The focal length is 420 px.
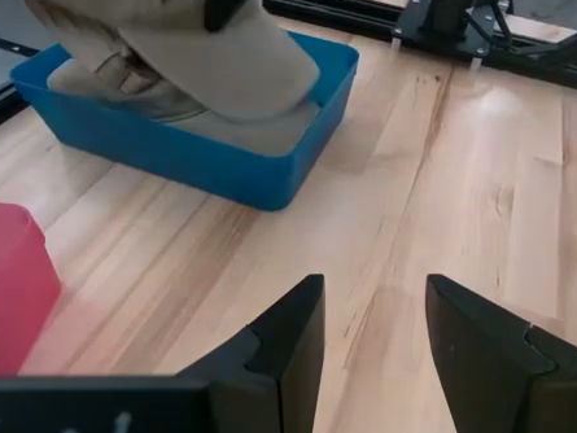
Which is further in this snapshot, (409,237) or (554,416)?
(409,237)

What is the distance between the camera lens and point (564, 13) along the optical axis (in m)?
2.42

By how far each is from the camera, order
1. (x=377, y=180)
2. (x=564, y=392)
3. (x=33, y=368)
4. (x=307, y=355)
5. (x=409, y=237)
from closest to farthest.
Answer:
(x=564, y=392)
(x=307, y=355)
(x=33, y=368)
(x=409, y=237)
(x=377, y=180)

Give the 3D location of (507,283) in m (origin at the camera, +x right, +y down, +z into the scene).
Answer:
(0.171, 0.052, 0.308)

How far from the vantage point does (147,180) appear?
38.0 cm

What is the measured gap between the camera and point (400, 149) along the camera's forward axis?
409 mm

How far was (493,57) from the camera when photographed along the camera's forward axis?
1.668 ft

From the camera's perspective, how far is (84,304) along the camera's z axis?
0.992ft

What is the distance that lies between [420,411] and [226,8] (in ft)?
1.00

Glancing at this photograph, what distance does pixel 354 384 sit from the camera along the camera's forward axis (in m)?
0.26

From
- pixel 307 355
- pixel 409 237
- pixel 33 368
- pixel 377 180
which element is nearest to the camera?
pixel 307 355

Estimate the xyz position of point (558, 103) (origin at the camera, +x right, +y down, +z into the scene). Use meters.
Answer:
(0.323, -0.137, 0.468)

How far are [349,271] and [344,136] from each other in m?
0.16

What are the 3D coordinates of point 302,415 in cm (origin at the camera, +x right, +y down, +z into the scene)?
(0.3, 3.6, 7.6)

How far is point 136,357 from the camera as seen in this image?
27.7cm

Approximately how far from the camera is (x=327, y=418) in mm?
250

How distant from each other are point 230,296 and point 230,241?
0.05 meters

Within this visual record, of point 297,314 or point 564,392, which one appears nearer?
point 564,392

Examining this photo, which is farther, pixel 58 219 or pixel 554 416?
pixel 58 219

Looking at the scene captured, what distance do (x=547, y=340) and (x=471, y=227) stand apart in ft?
1.00

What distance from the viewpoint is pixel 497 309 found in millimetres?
77

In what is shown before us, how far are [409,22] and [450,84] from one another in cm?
11.4

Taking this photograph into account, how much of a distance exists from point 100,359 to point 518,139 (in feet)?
1.40
